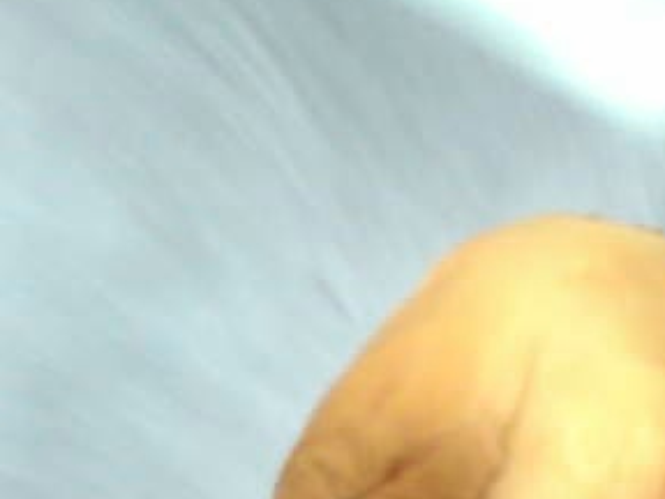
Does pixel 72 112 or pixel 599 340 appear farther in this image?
pixel 72 112

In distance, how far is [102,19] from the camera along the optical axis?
0.801 ft

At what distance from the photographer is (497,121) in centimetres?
21.0

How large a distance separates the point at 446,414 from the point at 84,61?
0.176 m

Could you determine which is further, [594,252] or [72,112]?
[72,112]

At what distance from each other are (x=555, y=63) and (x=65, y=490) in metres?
0.150

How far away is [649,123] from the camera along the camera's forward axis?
0.650 feet

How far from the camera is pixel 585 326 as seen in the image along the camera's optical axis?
9.3 centimetres

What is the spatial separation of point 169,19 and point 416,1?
5.7 cm

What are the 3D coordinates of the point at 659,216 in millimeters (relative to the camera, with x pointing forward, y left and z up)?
(199, -64, 7)

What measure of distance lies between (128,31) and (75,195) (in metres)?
0.039

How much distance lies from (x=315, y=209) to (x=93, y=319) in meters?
0.060

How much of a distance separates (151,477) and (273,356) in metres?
0.042

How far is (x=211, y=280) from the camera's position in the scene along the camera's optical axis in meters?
0.238

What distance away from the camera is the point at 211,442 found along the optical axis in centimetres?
24.0

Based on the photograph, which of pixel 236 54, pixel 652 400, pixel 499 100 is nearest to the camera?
pixel 652 400

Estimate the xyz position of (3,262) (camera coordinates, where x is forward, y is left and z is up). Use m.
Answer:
(0.257, 0.075, -0.003)

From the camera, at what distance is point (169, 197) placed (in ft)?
0.790

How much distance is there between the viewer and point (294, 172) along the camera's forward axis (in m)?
0.229

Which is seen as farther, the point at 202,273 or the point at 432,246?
the point at 202,273

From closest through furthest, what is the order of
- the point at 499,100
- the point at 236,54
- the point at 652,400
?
the point at 652,400 < the point at 499,100 < the point at 236,54

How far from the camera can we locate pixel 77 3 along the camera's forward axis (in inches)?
9.69

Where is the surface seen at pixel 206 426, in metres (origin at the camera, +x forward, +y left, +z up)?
(0.240, 0.028, -0.040)
